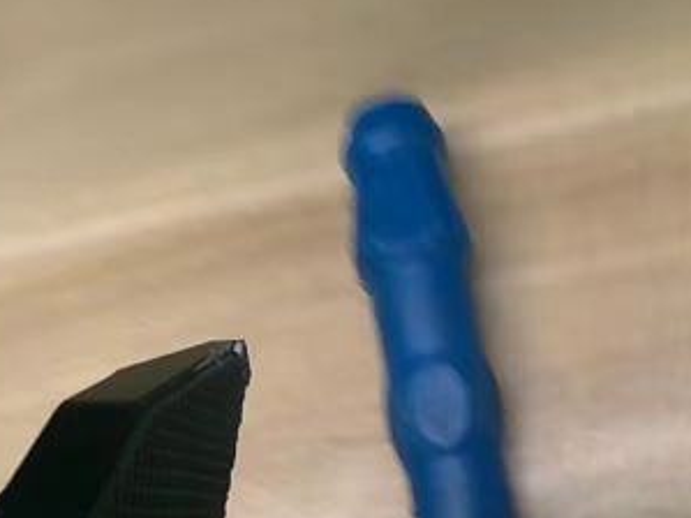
* **pixel [225, 5] observed depth:** 202 millimetres.
* **pixel [345, 306] distance from lens:** 171 millimetres.
* **camera-to-pixel [645, 322] distance:** 151 millimetres.
* **the slim blue-handled screwdriver at pixel [433, 396] camera distance:** 144 millimetres.
* **depth at pixel [507, 241]:** 165 millimetres.
* **pixel [333, 417] depth value:** 164 millimetres.
